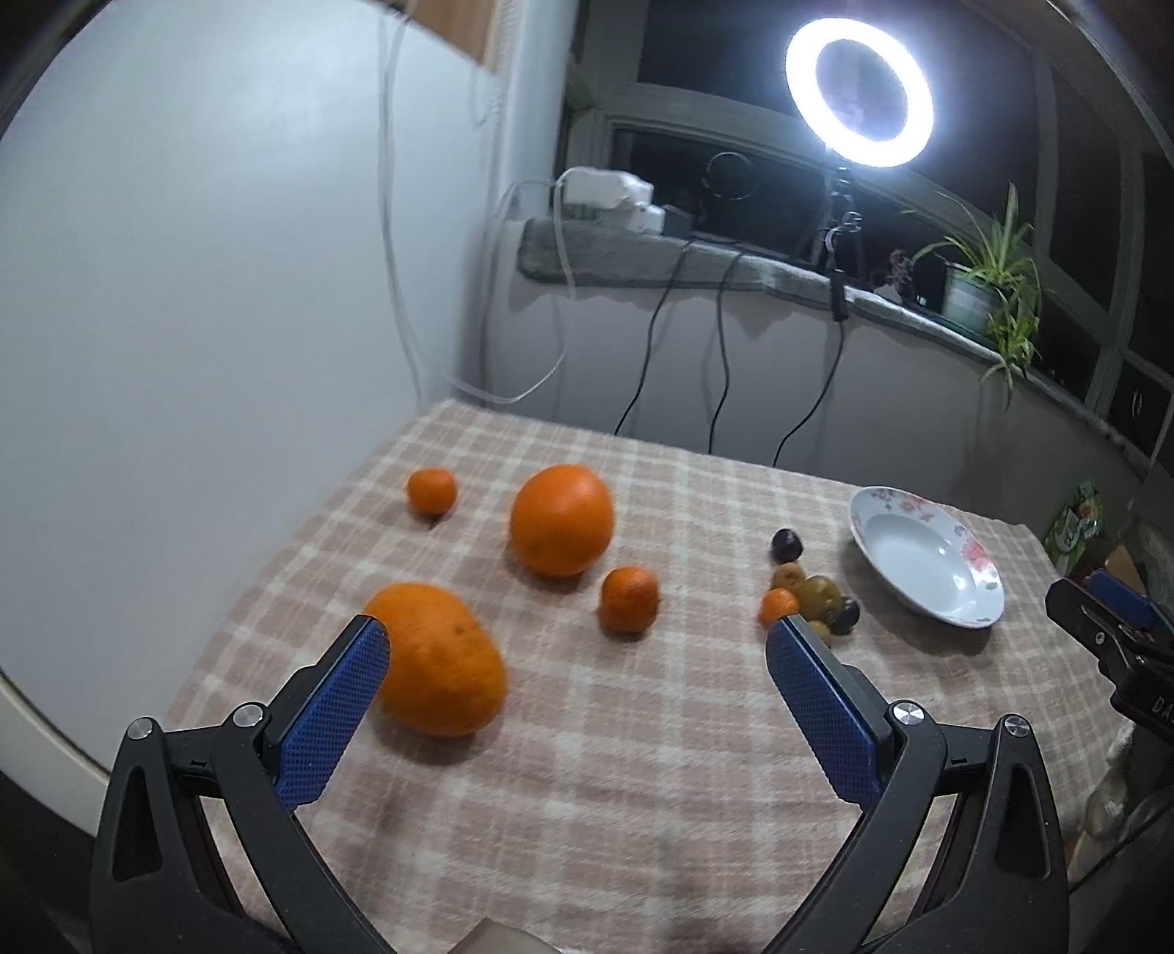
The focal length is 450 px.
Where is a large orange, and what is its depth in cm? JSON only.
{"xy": [560, 518], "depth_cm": 25.8}
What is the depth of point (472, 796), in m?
0.16
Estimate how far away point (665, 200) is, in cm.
110.2
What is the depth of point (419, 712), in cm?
15.4
